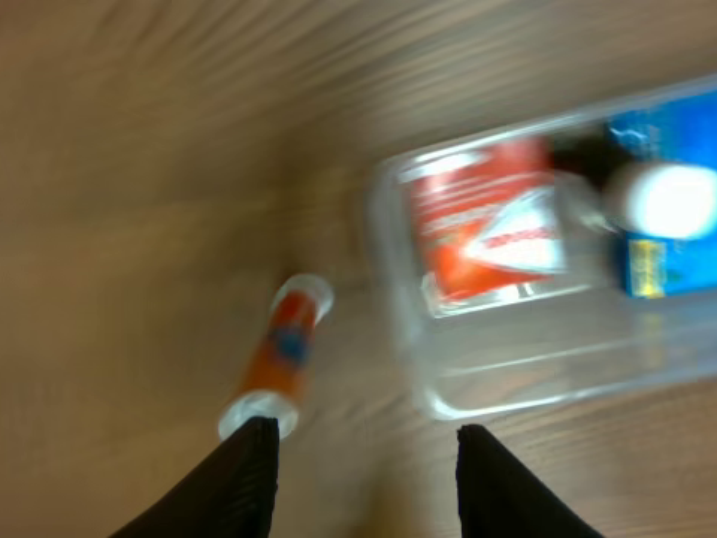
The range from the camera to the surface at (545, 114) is 28.8 cm.
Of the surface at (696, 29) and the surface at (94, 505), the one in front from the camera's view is the surface at (696, 29).
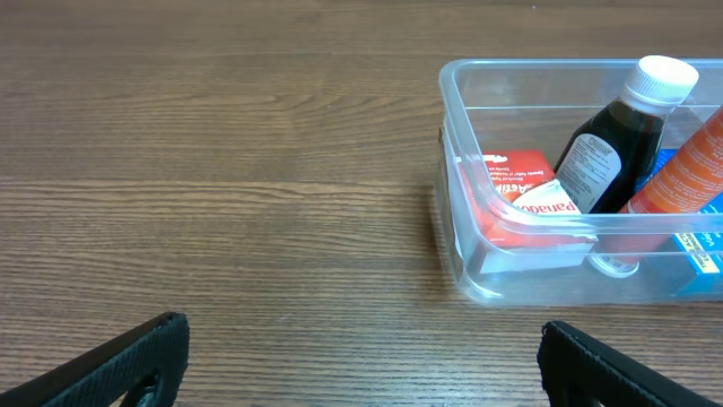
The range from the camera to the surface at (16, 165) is 30.1 cm.
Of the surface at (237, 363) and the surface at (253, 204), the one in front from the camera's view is the surface at (237, 363).
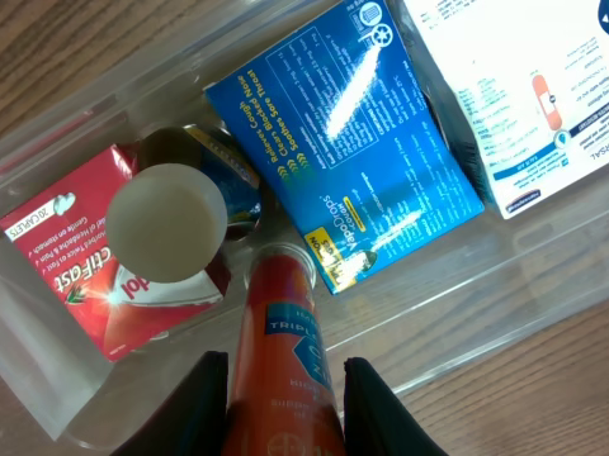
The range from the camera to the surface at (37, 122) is 19.7 cm.
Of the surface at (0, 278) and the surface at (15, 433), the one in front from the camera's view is the surface at (0, 278).
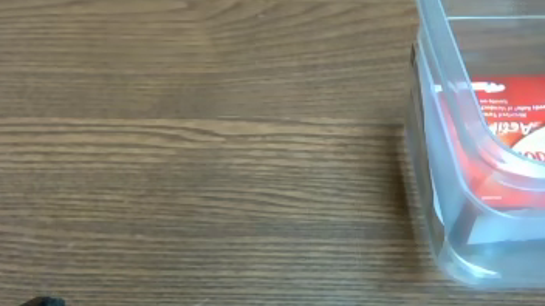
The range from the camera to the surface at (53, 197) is 26.6 cm.
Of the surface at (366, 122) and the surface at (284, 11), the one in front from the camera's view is the surface at (366, 122).
